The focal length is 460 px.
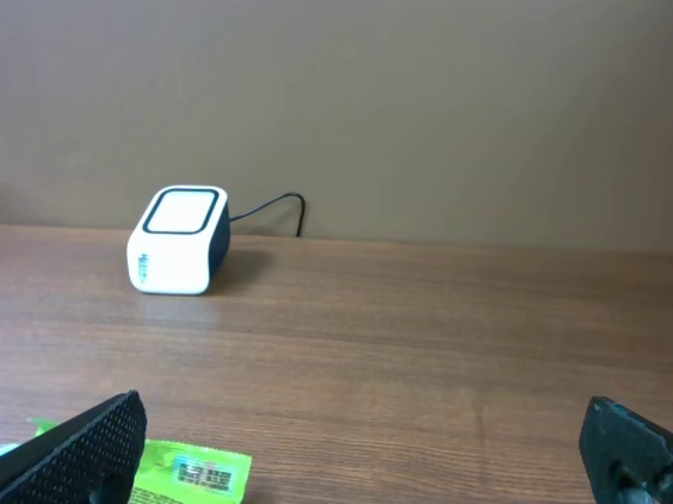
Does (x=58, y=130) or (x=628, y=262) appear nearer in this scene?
(x=628, y=262)

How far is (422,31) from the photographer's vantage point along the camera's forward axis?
0.513 metres

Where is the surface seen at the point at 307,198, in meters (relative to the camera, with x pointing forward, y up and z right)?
(0.622, 0.073, -0.038)

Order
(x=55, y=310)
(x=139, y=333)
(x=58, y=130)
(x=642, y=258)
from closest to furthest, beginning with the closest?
(x=139, y=333) → (x=55, y=310) → (x=642, y=258) → (x=58, y=130)

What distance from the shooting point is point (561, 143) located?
21.49 inches

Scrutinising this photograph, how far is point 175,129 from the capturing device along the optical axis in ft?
1.985

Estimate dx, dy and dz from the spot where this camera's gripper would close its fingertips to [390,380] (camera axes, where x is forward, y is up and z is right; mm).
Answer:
(281, -72, 40)

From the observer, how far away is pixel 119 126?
2.012 feet

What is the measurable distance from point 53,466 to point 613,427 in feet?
0.308

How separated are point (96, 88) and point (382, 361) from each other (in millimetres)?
502

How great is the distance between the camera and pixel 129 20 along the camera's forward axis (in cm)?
55.3

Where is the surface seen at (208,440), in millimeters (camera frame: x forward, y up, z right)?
(324, -132, -89)

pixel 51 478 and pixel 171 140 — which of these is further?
pixel 171 140

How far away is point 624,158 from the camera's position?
0.544 metres

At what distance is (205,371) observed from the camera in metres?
0.390

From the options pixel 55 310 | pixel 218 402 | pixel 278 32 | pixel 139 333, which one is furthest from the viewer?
pixel 278 32

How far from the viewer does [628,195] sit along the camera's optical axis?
1.844 ft

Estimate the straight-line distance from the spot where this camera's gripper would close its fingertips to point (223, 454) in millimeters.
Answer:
214

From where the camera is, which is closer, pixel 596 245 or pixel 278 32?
pixel 278 32

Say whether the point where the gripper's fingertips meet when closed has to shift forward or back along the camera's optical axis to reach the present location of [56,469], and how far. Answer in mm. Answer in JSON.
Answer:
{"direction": "back", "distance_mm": 23}

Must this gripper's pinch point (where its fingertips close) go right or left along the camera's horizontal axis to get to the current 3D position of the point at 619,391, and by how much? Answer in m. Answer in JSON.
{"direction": "right", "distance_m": 0.225}

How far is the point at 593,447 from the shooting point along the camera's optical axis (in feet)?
0.287

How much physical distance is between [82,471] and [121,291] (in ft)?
1.564

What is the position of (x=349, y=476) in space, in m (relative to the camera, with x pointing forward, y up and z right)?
(0.294, -0.146, 0.009)

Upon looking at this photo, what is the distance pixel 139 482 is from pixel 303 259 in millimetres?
344

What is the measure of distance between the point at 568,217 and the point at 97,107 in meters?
0.635

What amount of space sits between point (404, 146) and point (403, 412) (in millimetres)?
347
